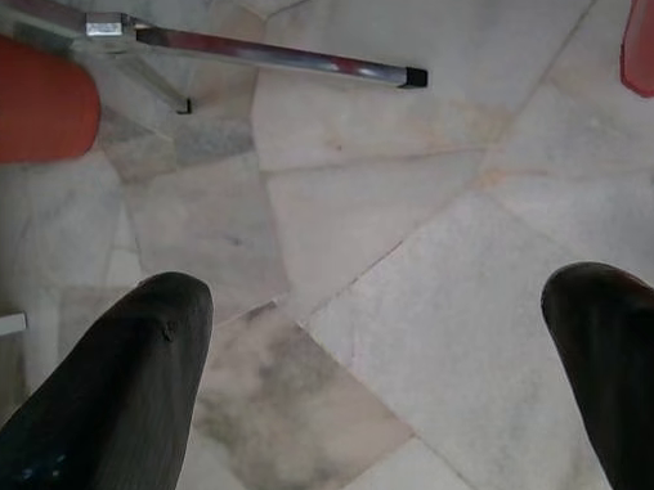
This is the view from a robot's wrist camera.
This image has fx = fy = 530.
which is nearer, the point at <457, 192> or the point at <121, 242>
the point at <457, 192>
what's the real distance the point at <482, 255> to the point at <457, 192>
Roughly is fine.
8 centimeters
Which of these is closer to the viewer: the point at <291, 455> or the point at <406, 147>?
the point at <406, 147>
